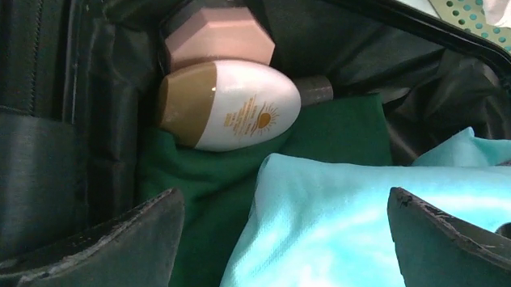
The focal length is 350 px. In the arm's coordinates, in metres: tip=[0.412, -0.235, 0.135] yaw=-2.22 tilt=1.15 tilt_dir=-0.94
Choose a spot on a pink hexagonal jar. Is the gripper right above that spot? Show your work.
Pink hexagonal jar: pixel (220, 34)
Going straight down, the gripper lands at: (255, 197)
Error right in the image ≈ -0.017 m
Error up in the image ≈ 0.087 m
Image right, in the arm's axes = (cos(yaw), sin(yaw)) = (cos(-2.22), sin(-2.22)) = (-0.605, -0.797)
Image up, in the arm's axes = (-sin(yaw), cos(yaw)) = (0.797, -0.605)
Move = error right × image right + error up × image up = -0.017 × (-0.605, -0.797) + 0.087 × (0.797, -0.605) = (0.080, -0.039) m
Goal = tip + move = (0.412, -0.235) + (0.080, -0.039) = (0.492, -0.274) m
Length of the move = √(0.080² + (-0.039)²) = 0.089 m
Lined up (within 0.02 m)? 0.089 ≥ 0.02, so no
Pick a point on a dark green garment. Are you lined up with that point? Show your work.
Dark green garment: pixel (203, 193)
Going straight down, the gripper lands at: (255, 197)
Error right in the image ≈ -0.015 m
Error up in the image ≈ 0.004 m
Image right, in the arm's axes = (cos(yaw), sin(yaw)) = (cos(-2.22), sin(-2.22)) = (-0.605, -0.797)
Image up, in the arm's axes = (-sin(yaw), cos(yaw)) = (0.797, -0.605)
Move = error right × image right + error up × image up = -0.015 × (-0.605, -0.797) + 0.004 × (0.797, -0.605) = (0.012, 0.010) m
Goal = tip + move = (0.412, -0.235) + (0.012, 0.010) = (0.424, -0.225) m
Length of the move = √(0.012² + 0.010²) = 0.016 m
Lined up (within 0.02 m)? 0.016 < 0.02, so yes
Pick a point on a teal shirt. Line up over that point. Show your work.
Teal shirt: pixel (332, 224)
Going straight down, the gripper lands at: (255, 197)
Error right in the image ≈ 0.031 m
Error up in the image ≈ -0.013 m
Image right, in the arm's axes = (cos(yaw), sin(yaw)) = (cos(-2.22), sin(-2.22)) = (-0.605, -0.797)
Image up, in the arm's axes = (-sin(yaw), cos(yaw)) = (0.797, -0.605)
Move = error right × image right + error up × image up = 0.031 × (-0.605, -0.797) + (-0.013) × (0.797, -0.605) = (-0.029, -0.017) m
Goal = tip + move = (0.412, -0.235) + (-0.029, -0.017) = (0.383, -0.252) m
Length of the move = √((-0.029)² + (-0.017)²) = 0.034 m
Already lined up (within 0.02 m)? 0.034 ≥ 0.02, so no
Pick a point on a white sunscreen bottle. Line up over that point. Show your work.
White sunscreen bottle: pixel (231, 105)
Going straight down, the gripper lands at: (255, 197)
Error right in the image ≈ -0.004 m
Error up in the image ≈ 0.053 m
Image right, in the arm's axes = (cos(yaw), sin(yaw)) = (cos(-2.22), sin(-2.22)) = (-0.605, -0.797)
Image up, in the arm's axes = (-sin(yaw), cos(yaw)) = (0.797, -0.605)
Move = error right × image right + error up × image up = -0.004 × (-0.605, -0.797) + 0.053 × (0.797, -0.605) = (0.045, -0.029) m
Goal = tip + move = (0.412, -0.235) + (0.045, -0.029) = (0.457, -0.264) m
Length of the move = √(0.045² + (-0.029)²) = 0.054 m
Already lined up (within 0.02 m)? 0.054 ≥ 0.02, so no
